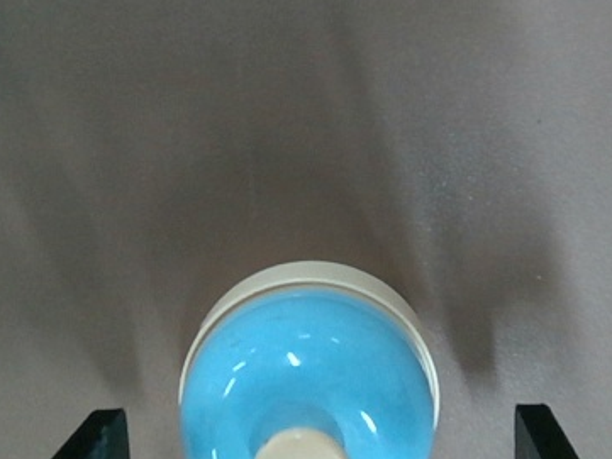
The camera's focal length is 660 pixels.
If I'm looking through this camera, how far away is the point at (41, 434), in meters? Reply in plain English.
The distance between the lens and the point at (41, 434) is 0.178 m.
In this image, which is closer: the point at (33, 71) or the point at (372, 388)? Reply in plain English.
Comparing the point at (33, 71) and the point at (372, 388), the smaller distance from the camera belongs to the point at (372, 388).
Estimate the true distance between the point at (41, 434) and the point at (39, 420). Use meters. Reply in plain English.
The straight-line distance between the point at (41, 434) and the point at (39, 420) is 0.004 m.
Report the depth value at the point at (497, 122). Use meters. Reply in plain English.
The point at (497, 122) has a depth from the camera of 0.153 m.
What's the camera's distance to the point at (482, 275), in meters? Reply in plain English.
As far as I can tell, the point at (482, 275) is 0.161 m from the camera.
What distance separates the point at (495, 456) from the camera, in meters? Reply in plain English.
Measured from the camera, the point at (495, 456) is 0.172 m away.
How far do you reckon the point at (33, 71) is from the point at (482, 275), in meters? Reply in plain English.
The real-world distance between the point at (33, 71) and the point at (482, 275) is approximately 0.119 m.
